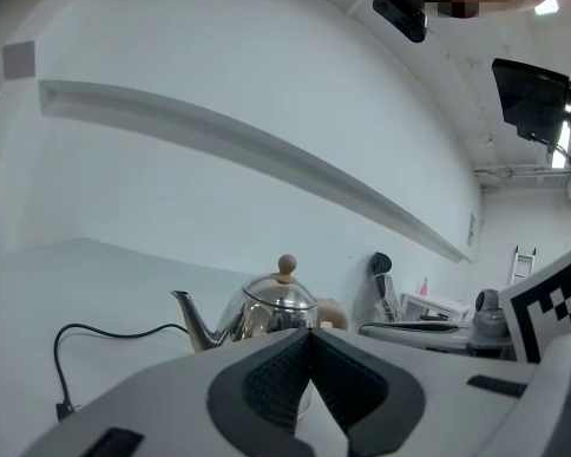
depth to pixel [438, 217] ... 1495 mm
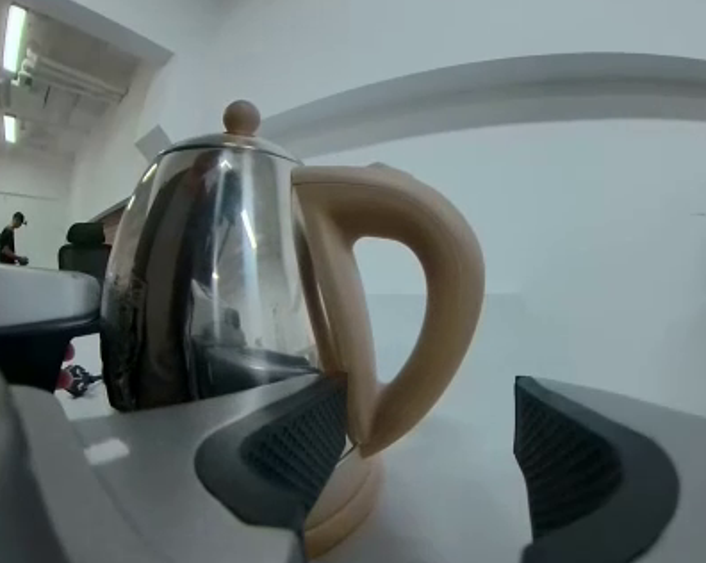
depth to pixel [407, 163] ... 882 mm
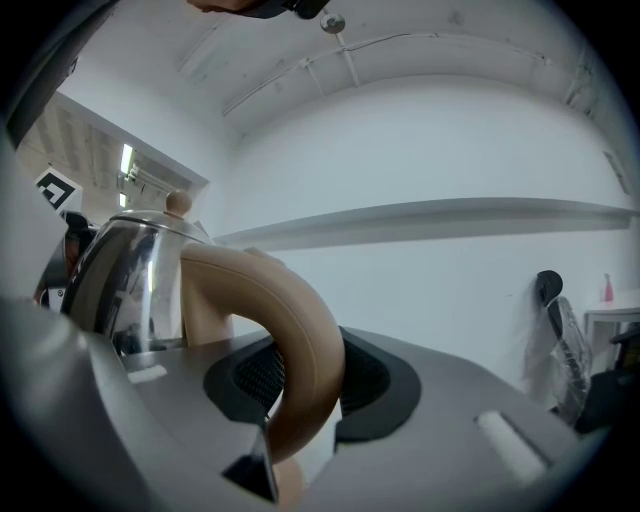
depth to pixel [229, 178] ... 1512 mm
